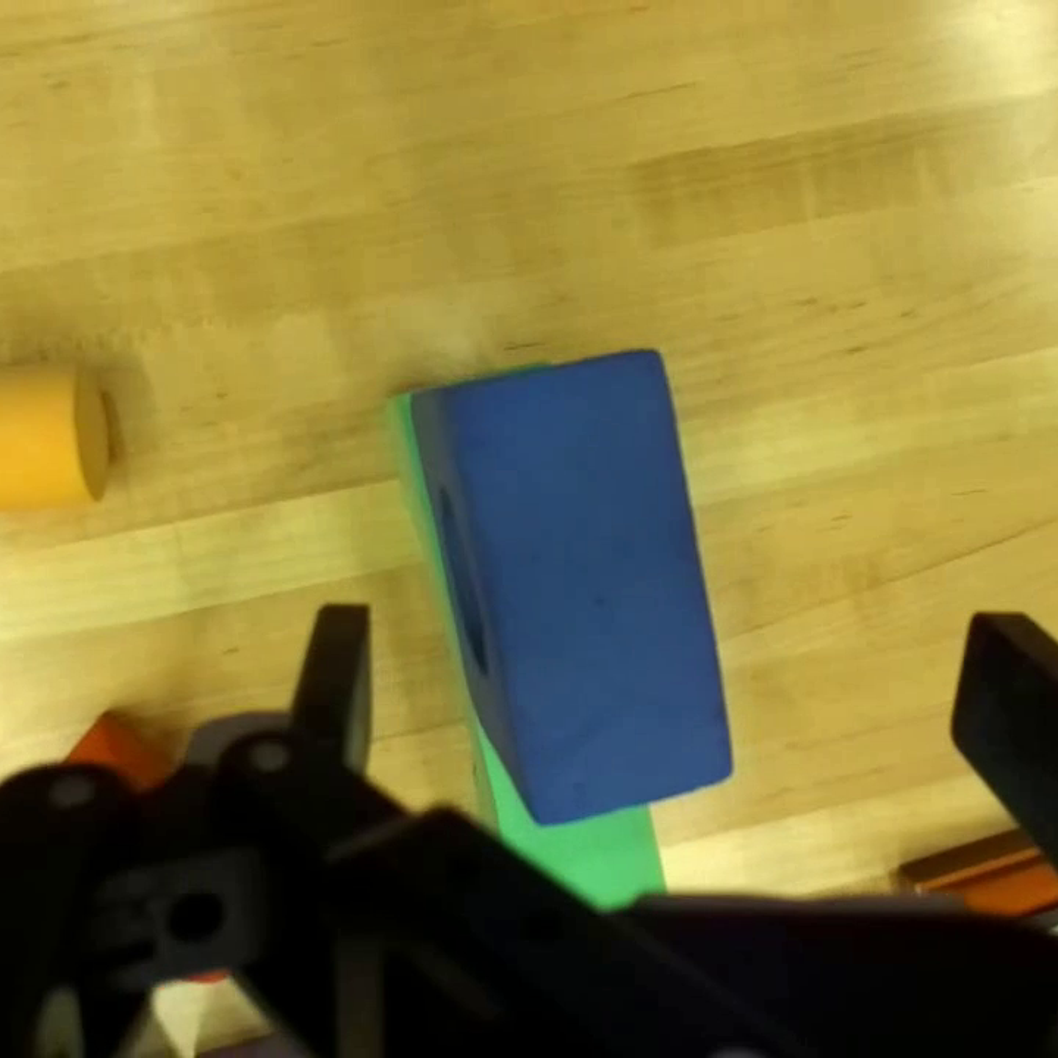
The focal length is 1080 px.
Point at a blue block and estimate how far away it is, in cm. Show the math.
Position in the image: (551, 465)
Endpoints: (533, 368), (620, 806)
Apparent size = √((620 − 533)² + (806 − 368)²) = 447 px
Actual size ≈ 7.4 cm
Depth = focal length × actual size / apparent size = 1080 × 7.4 / 447 = 17.9 cm
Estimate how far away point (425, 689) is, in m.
0.328
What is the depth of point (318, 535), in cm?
31.9
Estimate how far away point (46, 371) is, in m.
0.277
